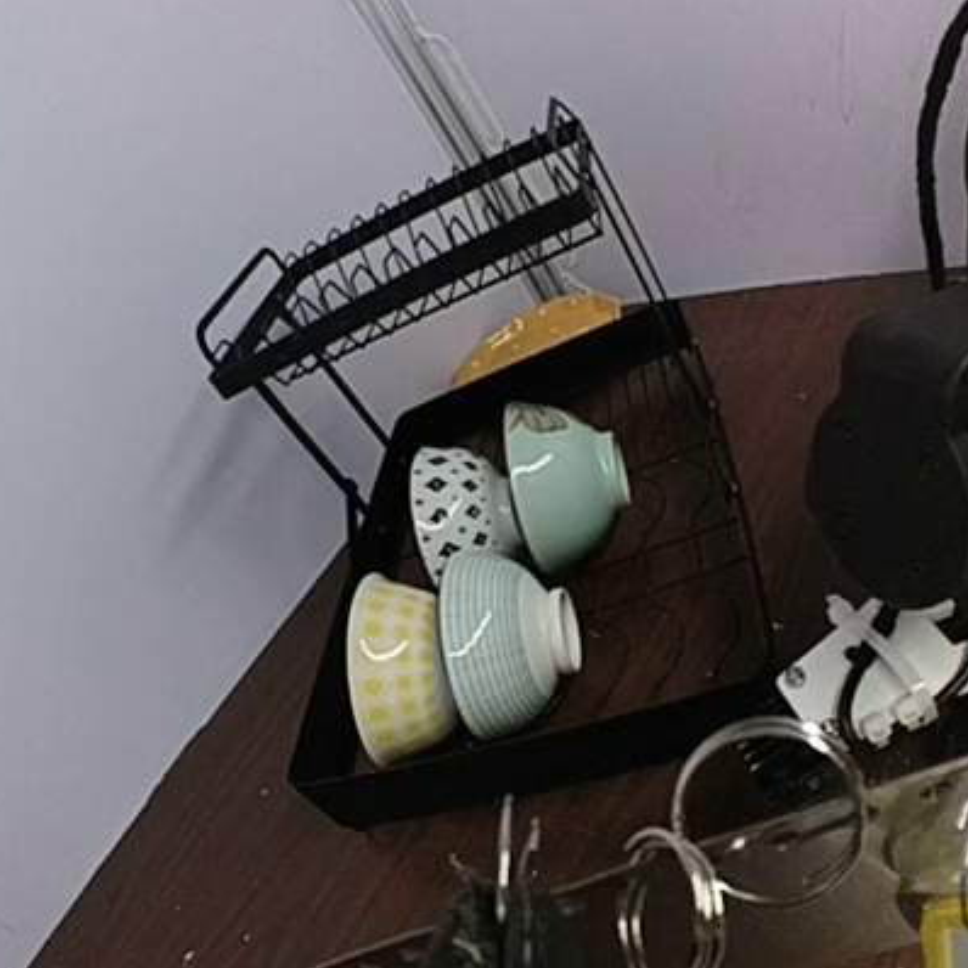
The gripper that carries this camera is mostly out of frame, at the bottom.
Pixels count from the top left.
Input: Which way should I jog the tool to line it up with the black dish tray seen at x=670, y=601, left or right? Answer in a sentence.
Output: The side of the gripper that the black dish tray seen at x=670, y=601 is on is the right.
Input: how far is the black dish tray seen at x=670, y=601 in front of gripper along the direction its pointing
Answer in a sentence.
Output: Projected onto the approach axis, the distance from the fingertips to the black dish tray seen at x=670, y=601 comes to 365 mm.
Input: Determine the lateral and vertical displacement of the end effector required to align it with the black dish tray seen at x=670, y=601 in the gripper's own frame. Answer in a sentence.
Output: In the gripper's own frame, pointing the fingers straight at the black dish tray seen at x=670, y=601 calls for a shift of 101 mm to the right and 177 mm down.
